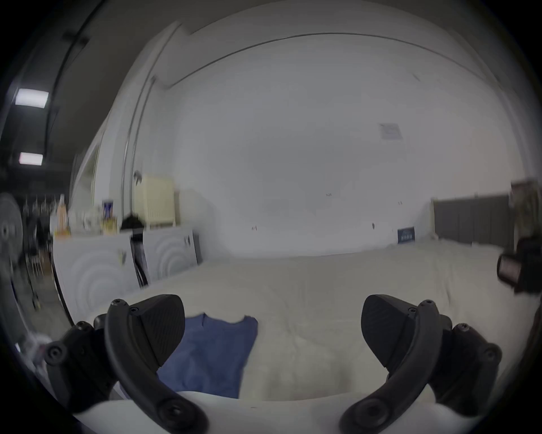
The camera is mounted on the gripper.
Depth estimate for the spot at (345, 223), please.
3.8 ft

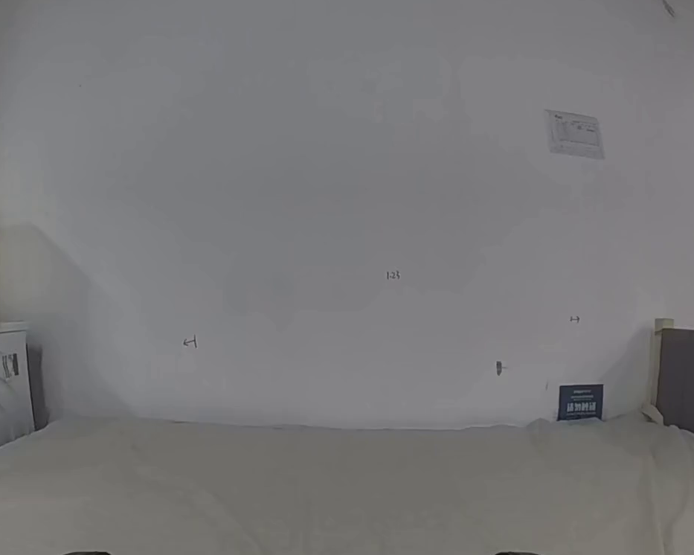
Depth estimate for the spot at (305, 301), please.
4.2 ft

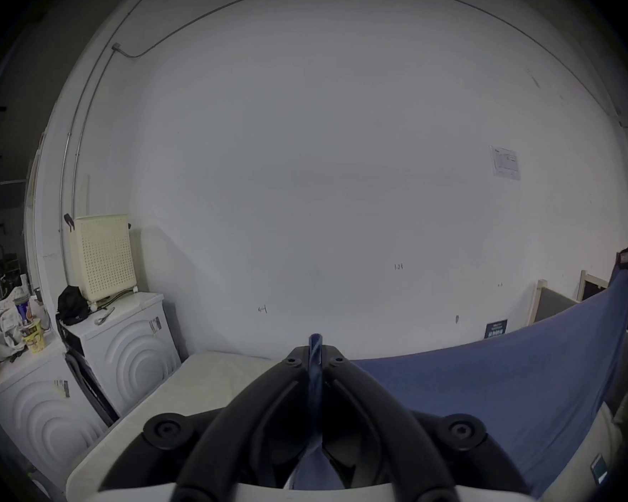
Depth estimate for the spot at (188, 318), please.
3.5 ft

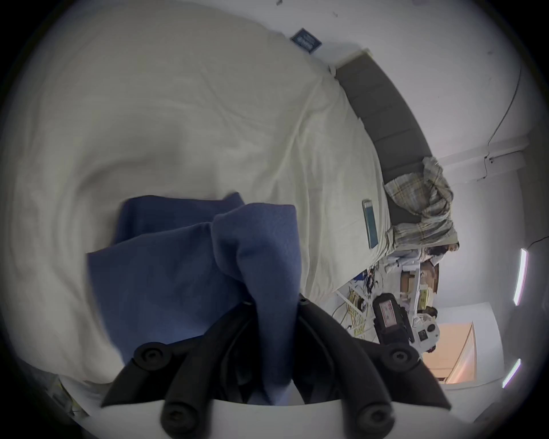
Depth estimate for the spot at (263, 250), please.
0.3 ft

